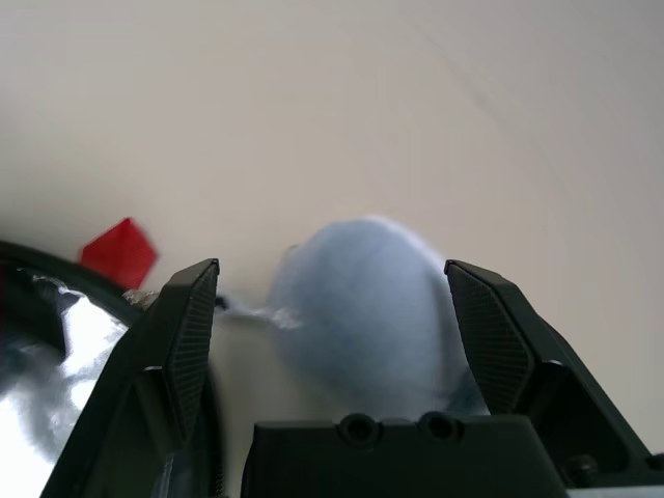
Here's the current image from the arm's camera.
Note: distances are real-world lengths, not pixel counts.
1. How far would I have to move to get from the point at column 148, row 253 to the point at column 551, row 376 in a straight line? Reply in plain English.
The actual distance between the point at column 148, row 253 and the point at column 551, row 376 is close to 162 mm.
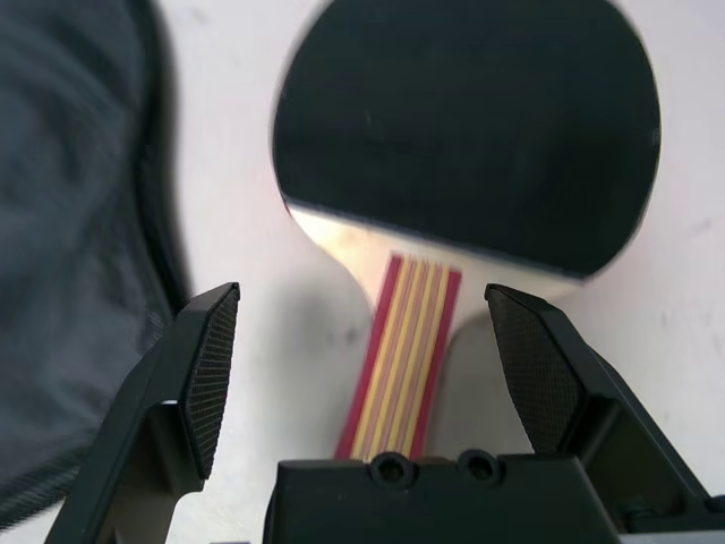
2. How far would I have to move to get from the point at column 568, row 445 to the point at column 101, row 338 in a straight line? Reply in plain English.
The actual distance between the point at column 568, row 445 and the point at column 101, row 338 is close to 174 mm.
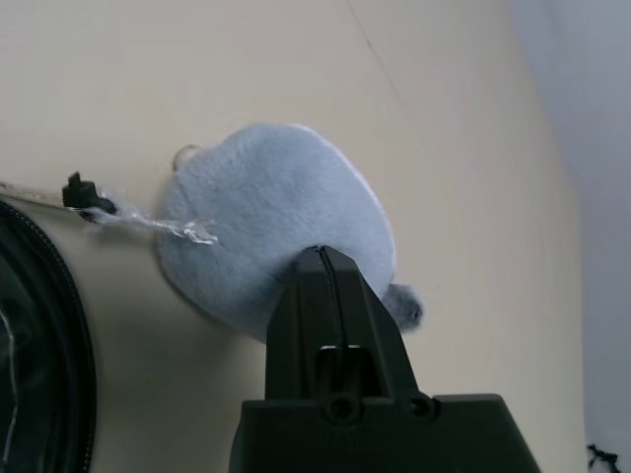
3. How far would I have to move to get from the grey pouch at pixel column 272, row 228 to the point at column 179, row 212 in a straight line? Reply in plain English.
The actual distance between the grey pouch at pixel column 272, row 228 and the point at column 179, row 212 is close to 36 mm.
